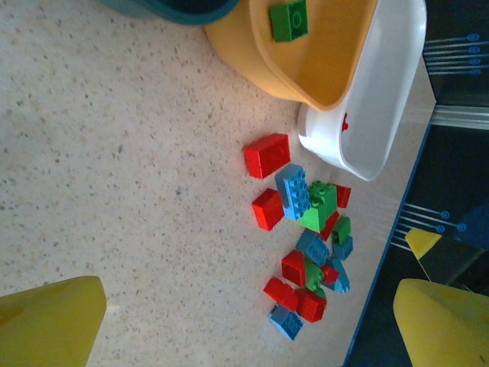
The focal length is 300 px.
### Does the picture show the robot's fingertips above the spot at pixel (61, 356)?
Yes.

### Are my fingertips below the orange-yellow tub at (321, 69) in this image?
Yes.

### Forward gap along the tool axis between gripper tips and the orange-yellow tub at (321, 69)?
26.7 centimeters.

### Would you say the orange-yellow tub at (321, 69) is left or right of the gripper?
Right.

